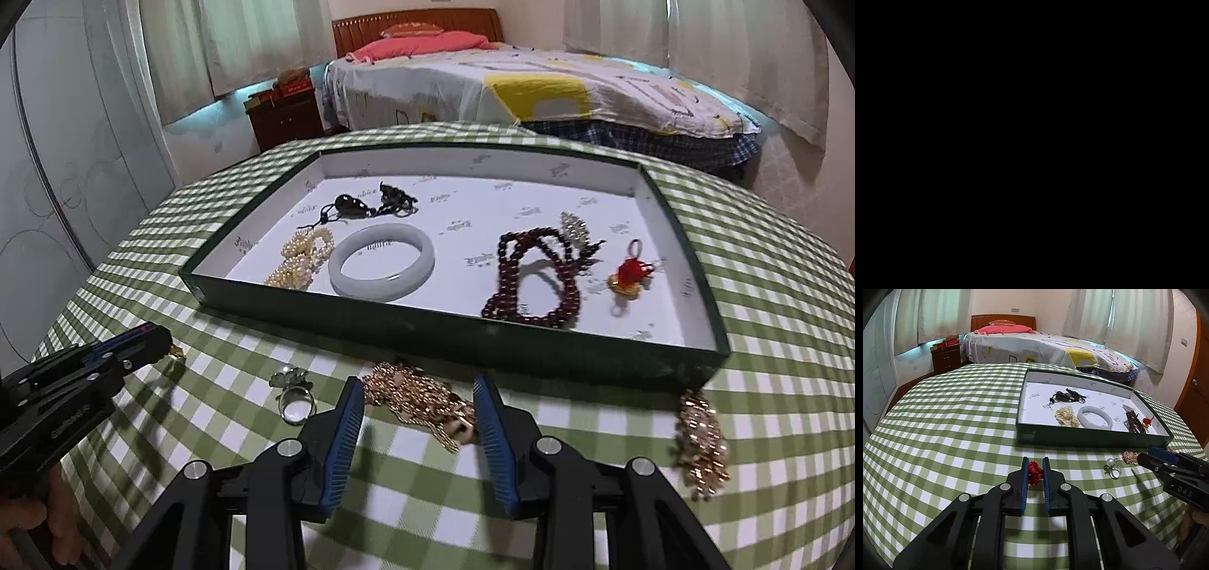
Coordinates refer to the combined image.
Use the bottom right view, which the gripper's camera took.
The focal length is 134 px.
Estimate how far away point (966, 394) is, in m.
0.258
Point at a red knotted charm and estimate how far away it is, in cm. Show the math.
Location: (1034, 475)
Edge pixels: (1035, 461), (1035, 486)
Size in the image = 486 − 461 = 25 px
Real size ≈ 2.3 cm
Depth = focal length × real size / size in the image = 134 × 2.3 / 25 = 12.3 cm
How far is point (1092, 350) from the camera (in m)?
0.821
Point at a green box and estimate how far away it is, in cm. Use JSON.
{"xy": [1090, 438], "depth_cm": 16.4}
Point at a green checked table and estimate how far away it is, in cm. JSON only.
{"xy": [949, 423], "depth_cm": 18.6}
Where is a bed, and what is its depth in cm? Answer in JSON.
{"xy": [1047, 347], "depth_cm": 54.9}
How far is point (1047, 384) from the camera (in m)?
0.319
